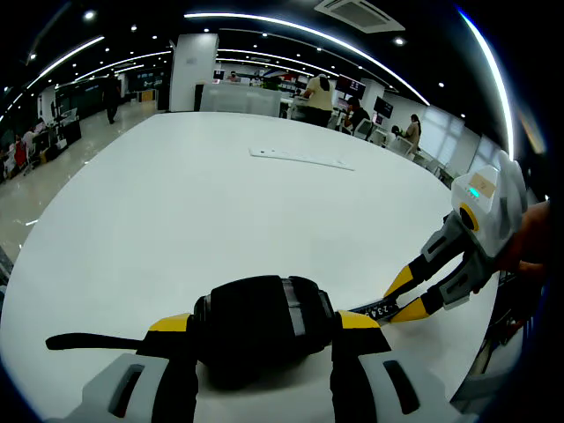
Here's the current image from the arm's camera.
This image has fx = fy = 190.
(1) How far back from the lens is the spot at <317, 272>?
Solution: Maybe 20.1 cm.
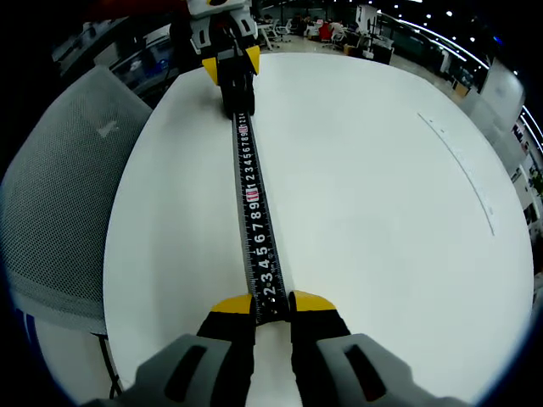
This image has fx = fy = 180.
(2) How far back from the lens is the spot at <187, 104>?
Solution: Maybe 28.0 cm.
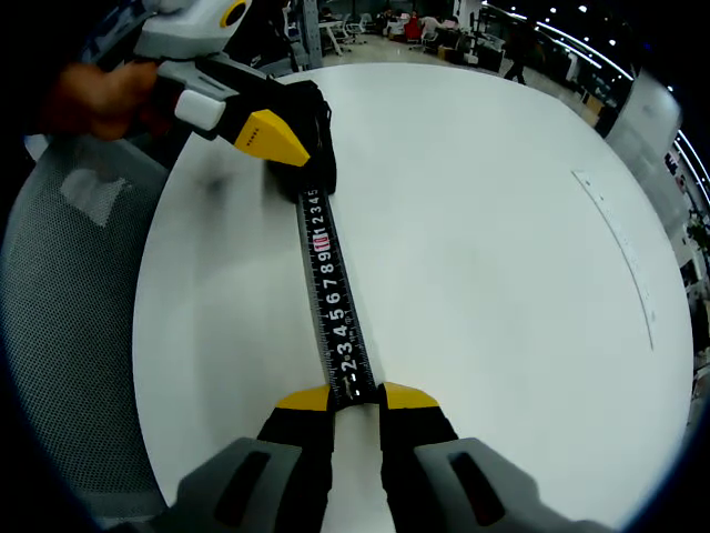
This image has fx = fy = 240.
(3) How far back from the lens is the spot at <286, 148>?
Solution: Maybe 12.8 cm.
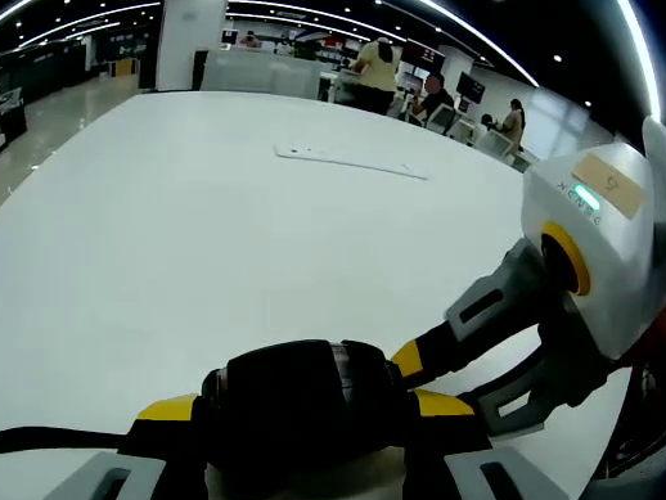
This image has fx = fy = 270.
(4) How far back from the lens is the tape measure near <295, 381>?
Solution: Maybe 7.5 cm.
